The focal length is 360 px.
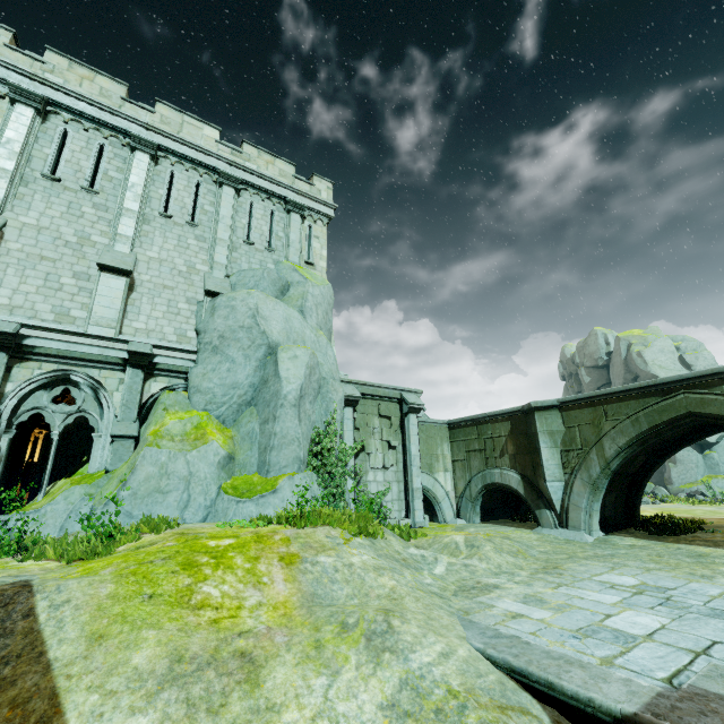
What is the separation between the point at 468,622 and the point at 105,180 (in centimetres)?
1696

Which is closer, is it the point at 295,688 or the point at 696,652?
the point at 295,688

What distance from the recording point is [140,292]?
12.5 m

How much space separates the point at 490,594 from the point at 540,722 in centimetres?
328

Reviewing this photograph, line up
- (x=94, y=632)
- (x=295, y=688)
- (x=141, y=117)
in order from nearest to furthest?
(x=295, y=688)
(x=94, y=632)
(x=141, y=117)

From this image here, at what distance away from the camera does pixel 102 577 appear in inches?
201

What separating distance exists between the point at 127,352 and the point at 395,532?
10.8 m

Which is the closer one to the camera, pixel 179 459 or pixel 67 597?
pixel 67 597

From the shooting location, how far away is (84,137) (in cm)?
1311

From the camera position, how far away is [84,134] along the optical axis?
1314cm

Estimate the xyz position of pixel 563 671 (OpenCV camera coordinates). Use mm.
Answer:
(2244, 3439, 4023)

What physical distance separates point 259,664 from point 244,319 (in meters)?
10.1

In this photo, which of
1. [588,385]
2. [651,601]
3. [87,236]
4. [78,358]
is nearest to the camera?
[651,601]

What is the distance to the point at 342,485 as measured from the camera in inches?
462

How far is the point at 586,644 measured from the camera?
187 inches

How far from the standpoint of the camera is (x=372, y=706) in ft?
12.4

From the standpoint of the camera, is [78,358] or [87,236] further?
[87,236]

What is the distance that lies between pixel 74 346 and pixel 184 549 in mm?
7900

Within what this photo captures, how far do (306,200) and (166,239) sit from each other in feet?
23.0

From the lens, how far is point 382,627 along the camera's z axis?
4809mm

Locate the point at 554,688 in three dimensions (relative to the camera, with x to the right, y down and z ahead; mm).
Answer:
(2048, 3465, 3844)

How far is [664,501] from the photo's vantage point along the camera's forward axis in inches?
1024

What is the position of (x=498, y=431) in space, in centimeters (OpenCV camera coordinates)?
(613, 313, 1627)
